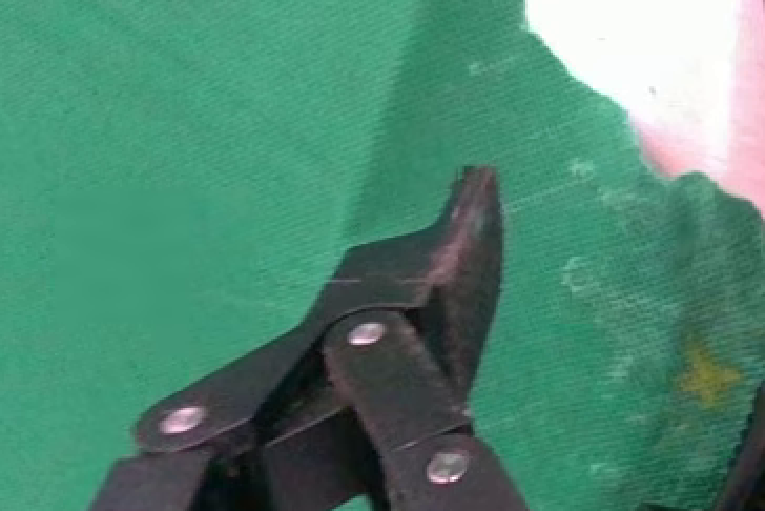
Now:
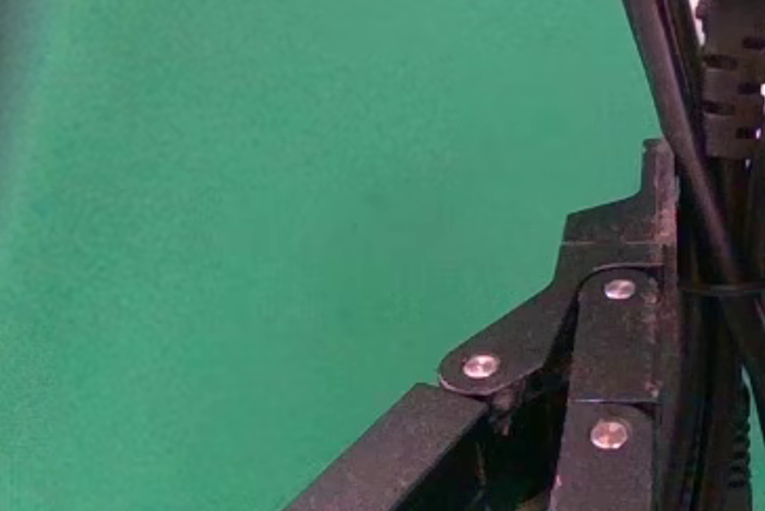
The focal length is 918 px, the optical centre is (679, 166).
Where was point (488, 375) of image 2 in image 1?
on the gripper
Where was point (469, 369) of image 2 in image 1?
on the gripper
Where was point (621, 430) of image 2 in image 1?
on the gripper
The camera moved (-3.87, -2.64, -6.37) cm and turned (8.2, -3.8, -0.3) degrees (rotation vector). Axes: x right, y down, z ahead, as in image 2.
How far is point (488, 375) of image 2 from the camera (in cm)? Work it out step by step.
Match in image 1: it moves with the camera, so can't triangulate
Depth: about 10.6 cm
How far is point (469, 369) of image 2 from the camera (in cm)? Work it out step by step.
Match in image 1: it moves with the camera, so can't triangulate
Depth: about 10.7 cm
